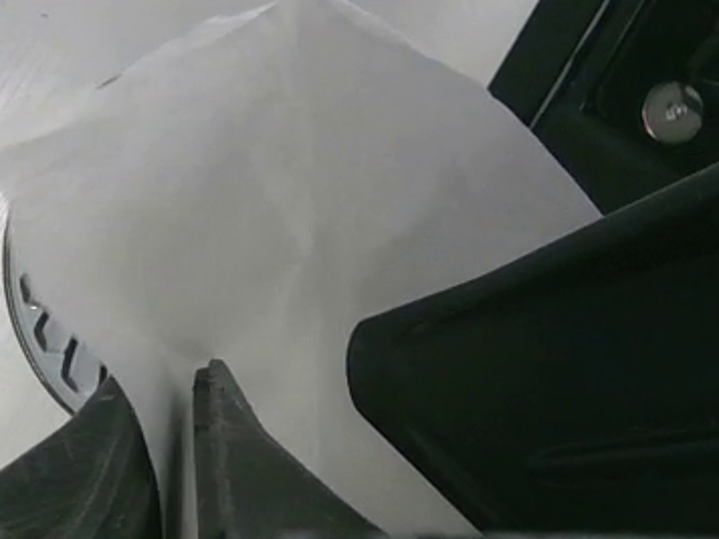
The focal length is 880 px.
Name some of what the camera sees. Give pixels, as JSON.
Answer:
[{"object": "coffee filter", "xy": [271, 162]}]

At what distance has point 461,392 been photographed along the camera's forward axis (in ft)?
0.38

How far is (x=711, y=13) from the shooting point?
0.44 metres

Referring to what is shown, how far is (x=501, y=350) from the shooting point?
113 mm

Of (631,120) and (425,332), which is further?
(631,120)

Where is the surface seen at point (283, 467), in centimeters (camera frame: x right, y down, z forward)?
(-0.8, 2.1, 9.4)

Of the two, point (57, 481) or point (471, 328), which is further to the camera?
point (471, 328)

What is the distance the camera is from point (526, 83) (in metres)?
0.43

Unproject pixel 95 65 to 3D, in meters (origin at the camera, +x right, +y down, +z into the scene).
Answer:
(-0.116, -0.090, 0.373)

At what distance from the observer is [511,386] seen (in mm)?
112

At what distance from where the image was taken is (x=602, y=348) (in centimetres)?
10.1

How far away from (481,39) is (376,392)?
1.064ft

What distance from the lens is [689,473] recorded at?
0.09m

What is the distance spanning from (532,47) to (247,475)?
14.60 inches

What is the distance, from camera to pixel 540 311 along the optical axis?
109mm

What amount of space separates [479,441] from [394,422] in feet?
0.04

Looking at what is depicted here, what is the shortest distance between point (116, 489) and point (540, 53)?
1.246 ft

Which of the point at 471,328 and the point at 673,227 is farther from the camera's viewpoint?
the point at 471,328
